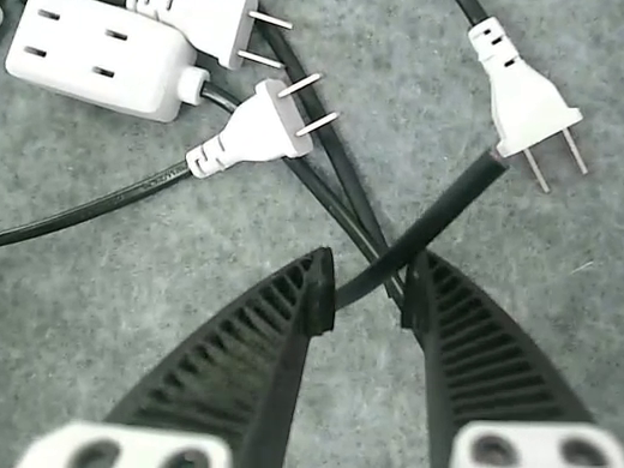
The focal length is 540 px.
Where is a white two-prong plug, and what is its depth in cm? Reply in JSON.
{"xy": [267, 129], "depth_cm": 16.0}
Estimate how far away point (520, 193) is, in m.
0.164
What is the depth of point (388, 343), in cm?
16.2
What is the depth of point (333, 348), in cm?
16.4
